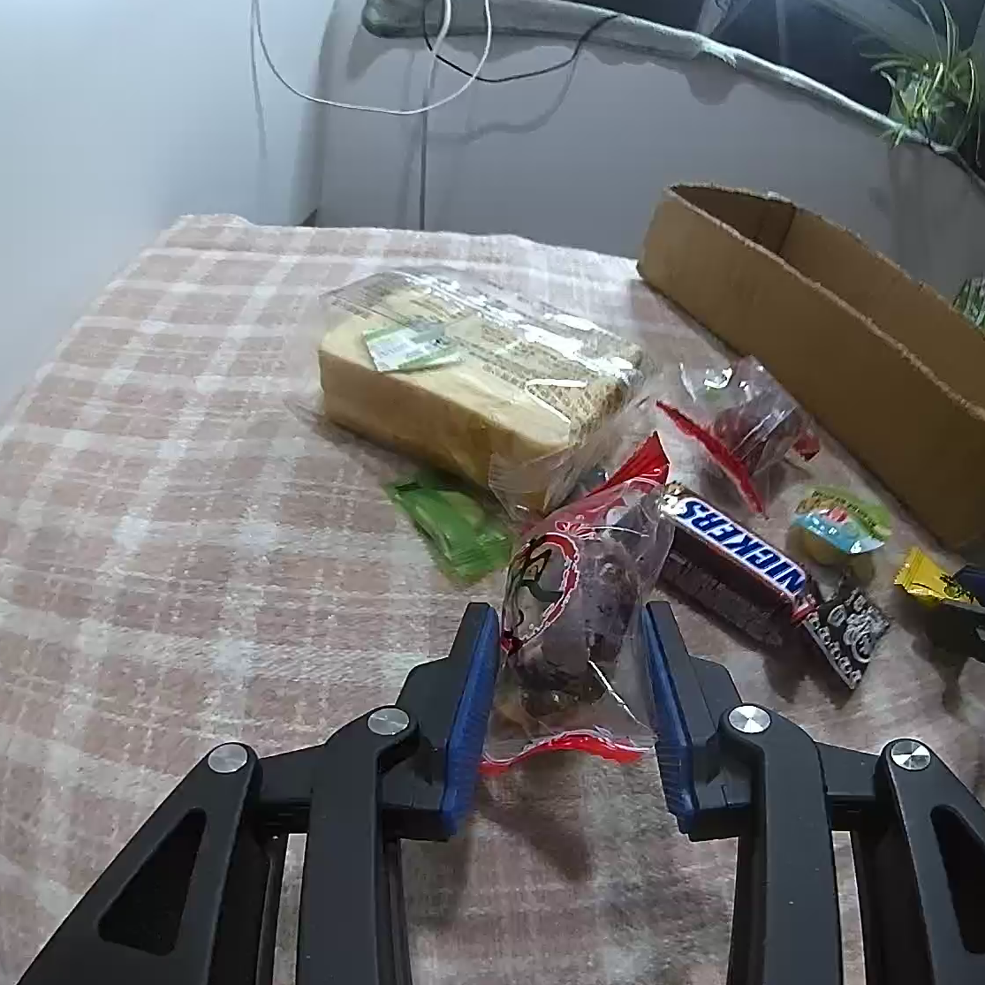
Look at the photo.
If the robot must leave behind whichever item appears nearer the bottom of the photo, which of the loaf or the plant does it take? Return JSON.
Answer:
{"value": "the plant"}
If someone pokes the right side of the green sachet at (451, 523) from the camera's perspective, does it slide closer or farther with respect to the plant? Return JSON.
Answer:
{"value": "farther"}
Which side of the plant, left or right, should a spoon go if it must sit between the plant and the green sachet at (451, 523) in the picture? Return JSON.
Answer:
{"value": "left"}
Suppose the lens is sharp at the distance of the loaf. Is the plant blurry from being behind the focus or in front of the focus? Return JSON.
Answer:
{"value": "behind the focus"}
